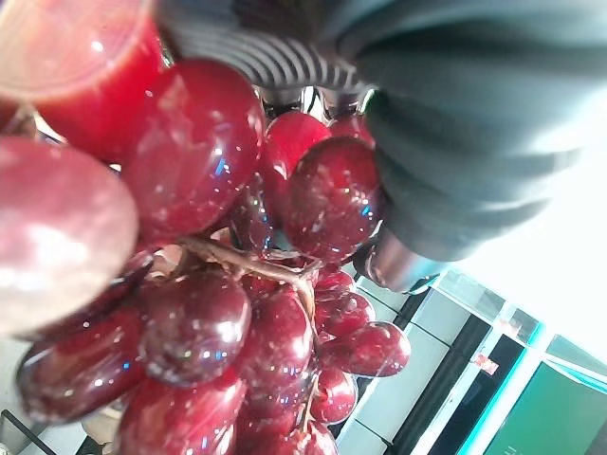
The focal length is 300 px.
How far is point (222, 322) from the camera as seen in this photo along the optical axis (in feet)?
0.230

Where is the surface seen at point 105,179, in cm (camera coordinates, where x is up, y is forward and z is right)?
(1.3, 5.6, -3.9)

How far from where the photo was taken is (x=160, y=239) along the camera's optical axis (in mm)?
69

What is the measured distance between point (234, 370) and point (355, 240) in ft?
0.155

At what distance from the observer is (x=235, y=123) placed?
6.2cm

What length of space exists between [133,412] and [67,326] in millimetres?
25

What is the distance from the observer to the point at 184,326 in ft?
0.225

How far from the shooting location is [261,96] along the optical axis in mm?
102

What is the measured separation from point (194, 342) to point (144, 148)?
0.044 metres

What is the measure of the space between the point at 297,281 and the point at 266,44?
2.44 inches

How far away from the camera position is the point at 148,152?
0.062 meters

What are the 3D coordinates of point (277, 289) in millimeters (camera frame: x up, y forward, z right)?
(-13, 89, -10)

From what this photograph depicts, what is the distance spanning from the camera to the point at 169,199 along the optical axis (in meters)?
0.064

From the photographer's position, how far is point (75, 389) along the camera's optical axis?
0.209 ft

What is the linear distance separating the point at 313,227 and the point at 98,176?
47 mm

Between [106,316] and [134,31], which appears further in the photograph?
[106,316]

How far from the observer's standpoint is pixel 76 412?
6.6cm

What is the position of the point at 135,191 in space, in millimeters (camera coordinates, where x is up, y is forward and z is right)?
(11, 63, -37)

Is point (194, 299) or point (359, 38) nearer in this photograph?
point (359, 38)
